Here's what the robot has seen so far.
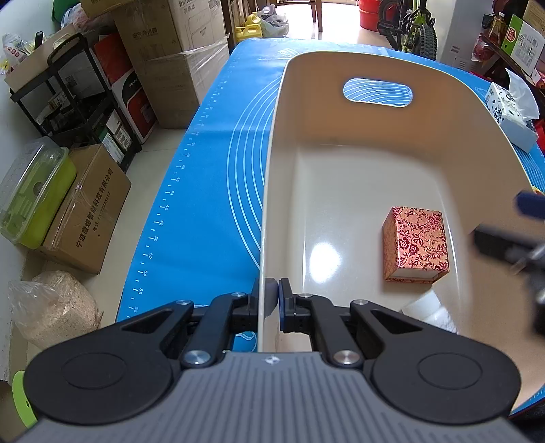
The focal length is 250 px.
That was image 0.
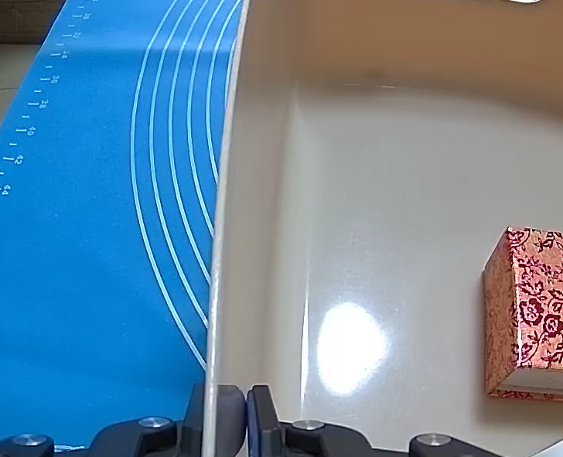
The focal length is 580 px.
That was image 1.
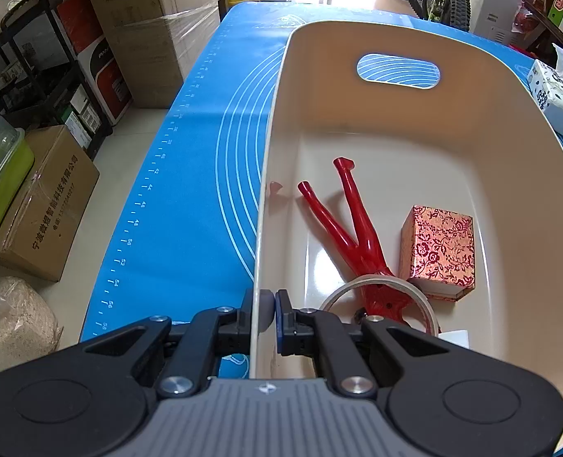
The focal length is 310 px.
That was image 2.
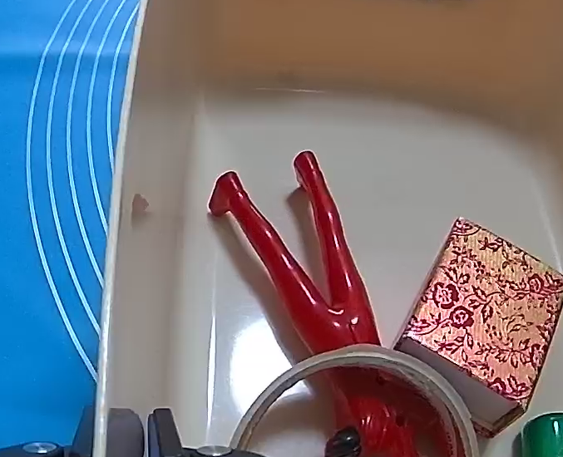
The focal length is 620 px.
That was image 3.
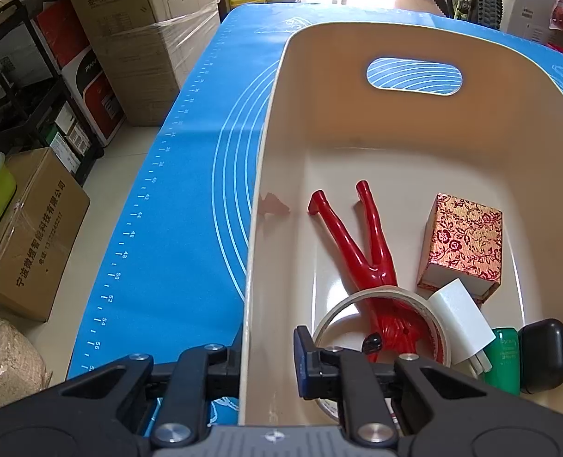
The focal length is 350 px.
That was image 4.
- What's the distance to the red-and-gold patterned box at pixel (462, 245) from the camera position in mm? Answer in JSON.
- {"value_mm": 199}
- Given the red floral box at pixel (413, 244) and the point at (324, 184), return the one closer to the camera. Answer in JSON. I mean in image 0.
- {"value": "red floral box at pixel (413, 244)"}
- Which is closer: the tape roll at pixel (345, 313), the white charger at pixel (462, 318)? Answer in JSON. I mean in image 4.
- {"value": "white charger"}
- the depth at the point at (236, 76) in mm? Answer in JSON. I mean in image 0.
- {"value_mm": 383}
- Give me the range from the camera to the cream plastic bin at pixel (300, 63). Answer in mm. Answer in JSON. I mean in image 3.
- {"value_mm": 297}
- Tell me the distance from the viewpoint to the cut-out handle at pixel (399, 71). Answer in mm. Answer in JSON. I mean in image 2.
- {"value_mm": 351}
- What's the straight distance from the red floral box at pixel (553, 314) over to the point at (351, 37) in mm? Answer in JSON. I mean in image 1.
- {"value_mm": 164}
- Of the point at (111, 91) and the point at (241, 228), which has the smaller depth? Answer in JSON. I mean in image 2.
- {"value": "point at (241, 228)"}
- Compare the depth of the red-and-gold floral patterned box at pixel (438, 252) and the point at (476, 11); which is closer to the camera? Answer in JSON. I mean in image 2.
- {"value": "red-and-gold floral patterned box at pixel (438, 252)"}
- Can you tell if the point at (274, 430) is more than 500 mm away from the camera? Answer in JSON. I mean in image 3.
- {"value": false}
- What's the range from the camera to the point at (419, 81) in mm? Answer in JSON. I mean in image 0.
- {"value_mm": 207}
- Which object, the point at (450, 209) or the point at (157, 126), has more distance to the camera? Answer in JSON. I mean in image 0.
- {"value": "point at (157, 126)"}
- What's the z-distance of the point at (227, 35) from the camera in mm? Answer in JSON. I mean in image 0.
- {"value_mm": 903}
